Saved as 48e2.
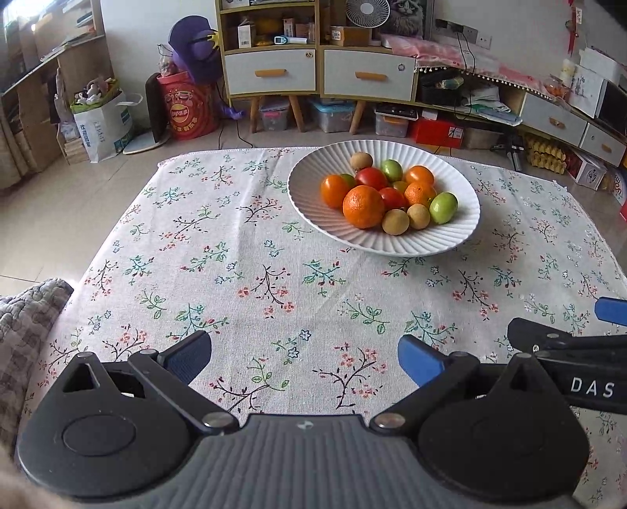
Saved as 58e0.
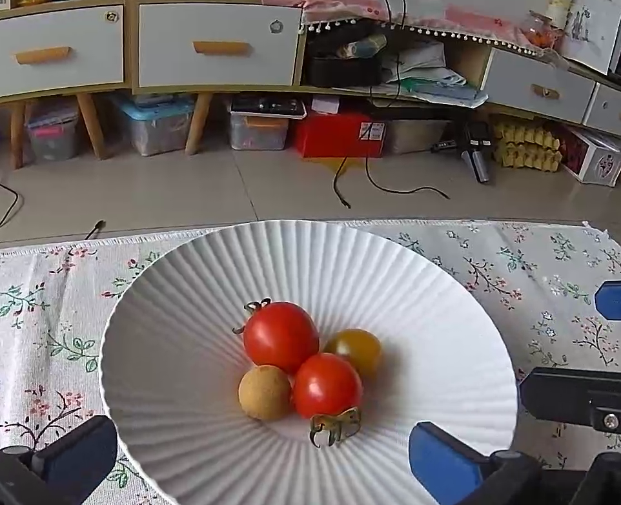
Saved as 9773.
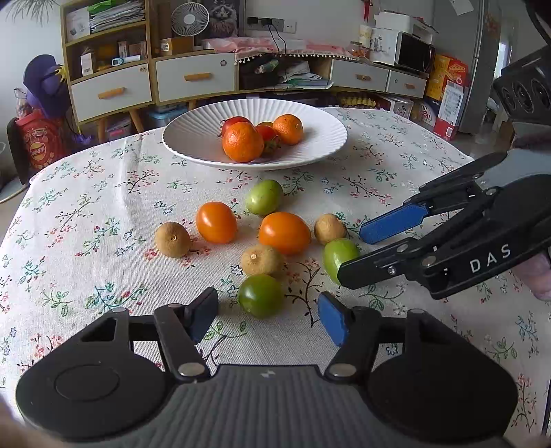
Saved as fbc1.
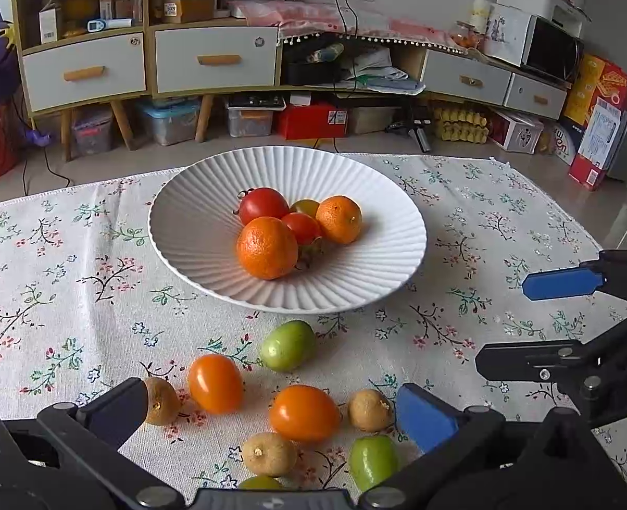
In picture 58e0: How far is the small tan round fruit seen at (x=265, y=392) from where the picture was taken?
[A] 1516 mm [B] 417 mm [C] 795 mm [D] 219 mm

[D]

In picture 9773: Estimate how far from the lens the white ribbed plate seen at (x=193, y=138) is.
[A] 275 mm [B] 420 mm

[A]

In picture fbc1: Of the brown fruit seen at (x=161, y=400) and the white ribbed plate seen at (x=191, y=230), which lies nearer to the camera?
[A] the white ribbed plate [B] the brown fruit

[B]

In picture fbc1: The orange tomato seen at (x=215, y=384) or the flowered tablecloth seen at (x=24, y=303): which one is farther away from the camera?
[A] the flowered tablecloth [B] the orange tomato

[A]

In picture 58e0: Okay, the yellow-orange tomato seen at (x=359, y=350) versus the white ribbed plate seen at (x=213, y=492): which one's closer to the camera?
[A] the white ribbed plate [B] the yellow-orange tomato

[A]

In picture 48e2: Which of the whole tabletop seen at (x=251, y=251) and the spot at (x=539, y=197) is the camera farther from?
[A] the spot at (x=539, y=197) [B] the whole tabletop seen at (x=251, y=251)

[A]

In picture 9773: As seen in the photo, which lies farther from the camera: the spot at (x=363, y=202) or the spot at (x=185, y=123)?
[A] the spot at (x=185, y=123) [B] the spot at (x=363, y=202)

[A]

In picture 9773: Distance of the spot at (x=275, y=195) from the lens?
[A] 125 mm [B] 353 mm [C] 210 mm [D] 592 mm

[C]

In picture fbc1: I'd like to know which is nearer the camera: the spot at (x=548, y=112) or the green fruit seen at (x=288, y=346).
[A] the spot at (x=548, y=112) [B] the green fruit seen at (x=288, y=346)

[B]

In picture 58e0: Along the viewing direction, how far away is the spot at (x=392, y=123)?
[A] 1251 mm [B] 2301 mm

[A]

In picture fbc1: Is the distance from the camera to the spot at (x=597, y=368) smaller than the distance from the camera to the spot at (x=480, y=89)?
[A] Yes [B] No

[A]

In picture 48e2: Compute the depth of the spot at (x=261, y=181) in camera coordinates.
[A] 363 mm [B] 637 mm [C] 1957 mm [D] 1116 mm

[A]

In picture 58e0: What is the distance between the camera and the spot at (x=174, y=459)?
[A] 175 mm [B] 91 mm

[A]

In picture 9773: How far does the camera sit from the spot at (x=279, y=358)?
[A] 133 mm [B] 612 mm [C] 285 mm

[A]

